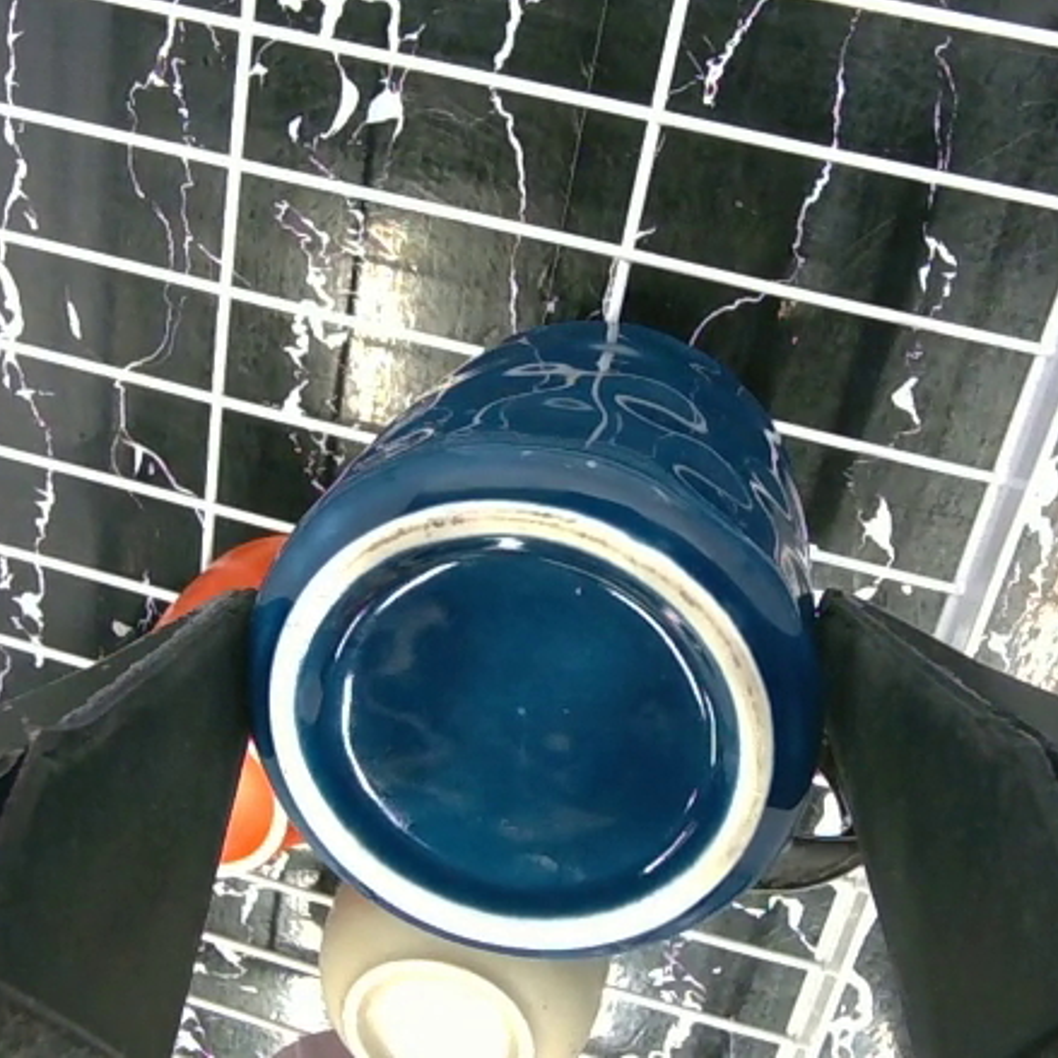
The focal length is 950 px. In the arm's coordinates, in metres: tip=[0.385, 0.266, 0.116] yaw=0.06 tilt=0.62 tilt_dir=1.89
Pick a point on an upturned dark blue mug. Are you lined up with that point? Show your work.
Upturned dark blue mug: at (529, 697)
Where the gripper would land, going straight down: (538, 612)
Gap right in the image ≈ 0.004 m
Gap up in the image ≈ 0.000 m
Image right, in the arm's axes = (cos(yaw), sin(yaw)) = (cos(0.06), sin(0.06)) = (0.998, 0.060)
Image up, in the arm's axes = (-sin(yaw), cos(yaw)) = (-0.060, 0.998)
Move = gap right × image right + gap up × image up = 0.004 × (0.998, 0.060) + 0.000 × (-0.060, 0.998) = (0.004, 0.000) m
New position = tip + move = (0.385, 0.266) + (0.004, 0.000) = (0.389, 0.266) m
Length of the move = √(0.004² + 0.000²) = 0.004 m
Lined up (within 0.02 m)? 0.004 < 0.02, so yes
